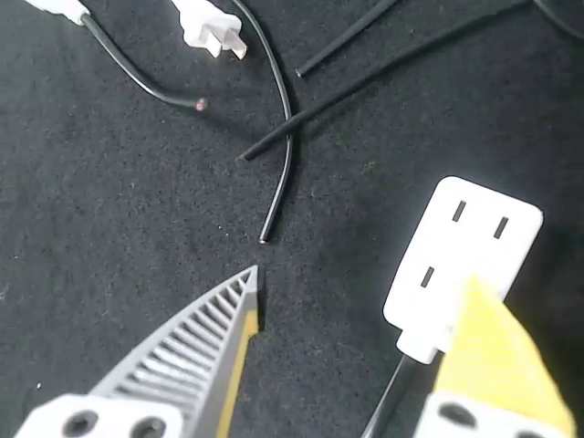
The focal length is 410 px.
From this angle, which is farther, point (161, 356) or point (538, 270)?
point (538, 270)

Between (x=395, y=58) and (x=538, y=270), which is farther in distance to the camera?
(x=395, y=58)

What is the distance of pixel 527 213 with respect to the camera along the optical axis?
0.383ft

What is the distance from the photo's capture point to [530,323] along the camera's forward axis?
128 mm

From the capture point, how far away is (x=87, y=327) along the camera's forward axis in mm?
187

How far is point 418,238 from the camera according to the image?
0.124 m

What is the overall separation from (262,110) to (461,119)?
7.4 cm

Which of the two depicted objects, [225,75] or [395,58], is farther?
[225,75]

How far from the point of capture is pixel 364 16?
156 mm

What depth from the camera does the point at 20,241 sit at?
0.680ft

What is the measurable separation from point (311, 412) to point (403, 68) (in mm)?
127

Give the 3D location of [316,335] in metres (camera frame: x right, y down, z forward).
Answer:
(0.012, 0.044, 0.151)

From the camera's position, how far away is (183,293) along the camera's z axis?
0.172 metres

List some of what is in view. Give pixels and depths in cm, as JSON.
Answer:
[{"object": "white outlet socket", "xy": [461, 251], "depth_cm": 11.8}]

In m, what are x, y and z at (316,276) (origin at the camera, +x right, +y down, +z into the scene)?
(0.012, 0.023, 0.153)

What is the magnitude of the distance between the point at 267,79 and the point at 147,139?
6.1 centimetres

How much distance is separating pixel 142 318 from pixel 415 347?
4.45 inches

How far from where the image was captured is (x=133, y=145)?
0.189 metres
